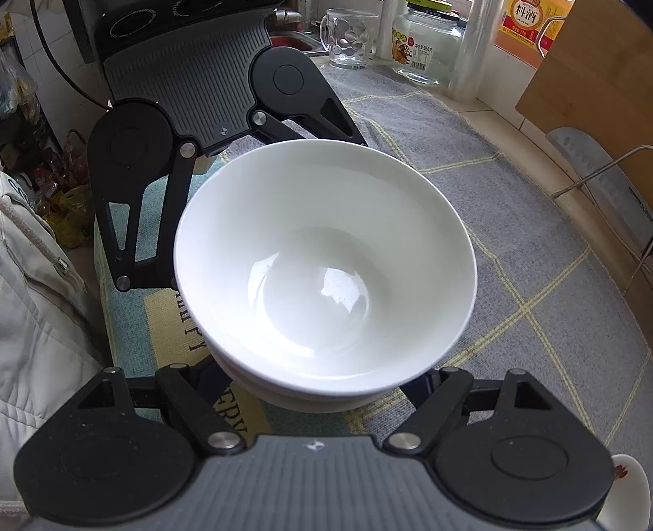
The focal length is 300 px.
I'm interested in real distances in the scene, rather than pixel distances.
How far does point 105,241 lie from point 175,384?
0.08 m

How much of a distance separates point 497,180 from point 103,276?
1.252 feet

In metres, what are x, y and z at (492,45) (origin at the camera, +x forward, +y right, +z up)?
(0.308, 0.243, 0.320)

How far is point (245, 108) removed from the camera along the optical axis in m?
0.13

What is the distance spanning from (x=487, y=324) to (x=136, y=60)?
0.838ft

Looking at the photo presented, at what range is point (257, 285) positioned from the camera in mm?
134

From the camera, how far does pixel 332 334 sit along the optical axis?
0.13 meters

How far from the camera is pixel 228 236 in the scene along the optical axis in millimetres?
121

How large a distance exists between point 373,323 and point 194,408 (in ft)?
0.28

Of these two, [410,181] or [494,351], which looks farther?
[494,351]

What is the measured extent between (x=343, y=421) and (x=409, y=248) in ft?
0.33

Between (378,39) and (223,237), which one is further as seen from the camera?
(378,39)

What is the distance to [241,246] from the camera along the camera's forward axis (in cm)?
12.8

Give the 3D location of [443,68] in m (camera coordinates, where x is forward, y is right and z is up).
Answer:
(0.379, 0.184, 0.307)

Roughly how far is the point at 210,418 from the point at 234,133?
0.12 meters

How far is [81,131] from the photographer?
136.0 centimetres

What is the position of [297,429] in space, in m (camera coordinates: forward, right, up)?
(0.149, -0.015, -0.089)

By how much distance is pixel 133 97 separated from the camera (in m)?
0.10

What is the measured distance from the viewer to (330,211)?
0.14 m

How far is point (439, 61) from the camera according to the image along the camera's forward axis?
0.37m

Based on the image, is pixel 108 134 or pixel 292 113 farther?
pixel 292 113

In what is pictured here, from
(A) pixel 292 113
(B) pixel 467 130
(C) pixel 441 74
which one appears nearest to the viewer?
(A) pixel 292 113

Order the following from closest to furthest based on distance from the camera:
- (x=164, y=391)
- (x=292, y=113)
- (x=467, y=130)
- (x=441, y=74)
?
(x=164, y=391), (x=292, y=113), (x=467, y=130), (x=441, y=74)
